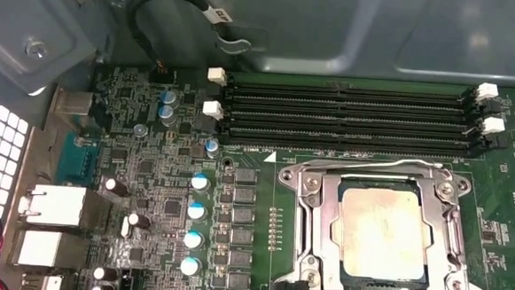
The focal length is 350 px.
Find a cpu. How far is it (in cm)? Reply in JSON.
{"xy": [381, 233], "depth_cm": 17.0}
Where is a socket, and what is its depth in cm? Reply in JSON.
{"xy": [314, 235], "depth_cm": 17.1}
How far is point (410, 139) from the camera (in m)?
0.194
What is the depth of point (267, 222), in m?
0.179
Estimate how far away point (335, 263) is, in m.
0.166
